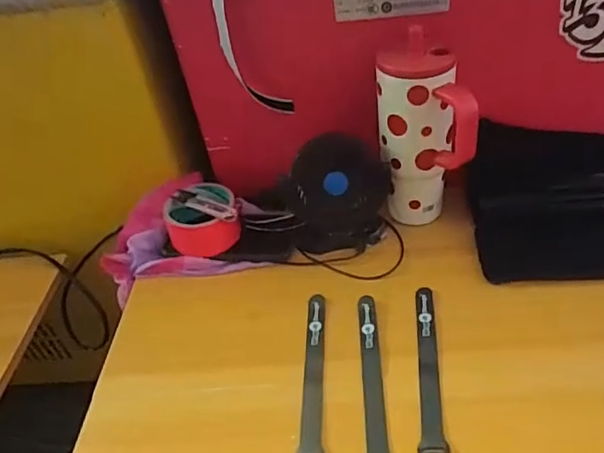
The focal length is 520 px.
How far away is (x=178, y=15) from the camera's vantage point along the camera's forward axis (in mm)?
601

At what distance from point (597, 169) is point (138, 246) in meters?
0.577

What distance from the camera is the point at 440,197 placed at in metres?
0.652

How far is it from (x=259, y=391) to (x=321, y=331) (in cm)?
9.5

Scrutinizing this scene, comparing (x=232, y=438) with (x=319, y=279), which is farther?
(x=319, y=279)

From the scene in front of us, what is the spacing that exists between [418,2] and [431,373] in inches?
15.39

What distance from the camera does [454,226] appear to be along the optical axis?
0.651 m

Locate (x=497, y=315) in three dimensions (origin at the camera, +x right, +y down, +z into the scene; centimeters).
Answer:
(20.4, 9.3, 53.3)

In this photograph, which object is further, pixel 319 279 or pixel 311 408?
pixel 319 279

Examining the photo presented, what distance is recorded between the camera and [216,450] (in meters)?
0.468

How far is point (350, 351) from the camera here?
0.534 meters

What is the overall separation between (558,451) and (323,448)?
20.0cm

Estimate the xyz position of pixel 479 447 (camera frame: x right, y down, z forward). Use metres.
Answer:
(0.153, 0.190, 0.439)

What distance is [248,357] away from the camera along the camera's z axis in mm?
532

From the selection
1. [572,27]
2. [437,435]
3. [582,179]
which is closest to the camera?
[437,435]

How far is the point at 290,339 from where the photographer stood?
551mm

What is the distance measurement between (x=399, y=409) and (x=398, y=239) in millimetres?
231

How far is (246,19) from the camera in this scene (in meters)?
0.621

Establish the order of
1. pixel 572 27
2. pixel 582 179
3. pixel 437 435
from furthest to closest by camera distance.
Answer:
pixel 582 179, pixel 572 27, pixel 437 435

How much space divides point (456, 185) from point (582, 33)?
0.719 feet

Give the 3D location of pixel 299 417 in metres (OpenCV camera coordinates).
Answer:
(-0.002, 0.179, 0.489)

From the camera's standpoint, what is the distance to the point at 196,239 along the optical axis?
653 mm

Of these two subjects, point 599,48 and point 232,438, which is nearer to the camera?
point 232,438
